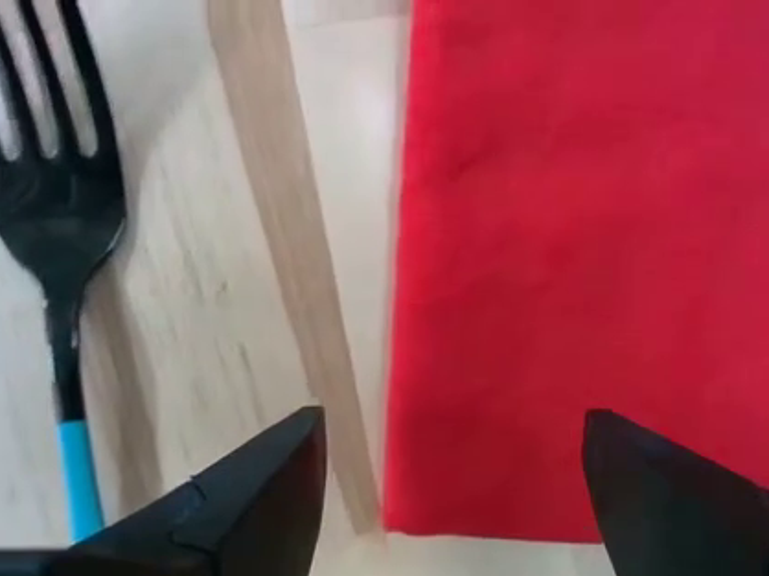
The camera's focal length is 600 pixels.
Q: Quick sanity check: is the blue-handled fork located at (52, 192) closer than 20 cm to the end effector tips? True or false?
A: true
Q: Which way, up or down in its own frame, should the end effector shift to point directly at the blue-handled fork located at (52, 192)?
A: up
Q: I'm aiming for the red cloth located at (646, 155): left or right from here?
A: right
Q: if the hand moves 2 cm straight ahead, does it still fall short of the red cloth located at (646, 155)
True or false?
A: true
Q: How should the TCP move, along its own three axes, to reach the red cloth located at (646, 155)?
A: right 4.2 cm, up 4.8 cm, forward 4.1 cm
